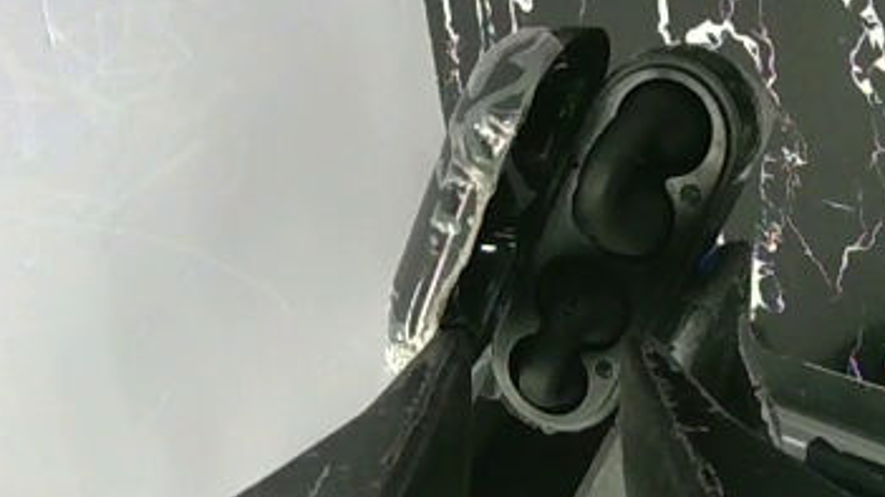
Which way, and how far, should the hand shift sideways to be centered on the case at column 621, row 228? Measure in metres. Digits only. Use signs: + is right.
+0.013
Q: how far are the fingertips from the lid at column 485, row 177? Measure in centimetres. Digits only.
2.8
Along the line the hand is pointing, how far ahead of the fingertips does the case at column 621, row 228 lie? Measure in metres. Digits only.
0.013
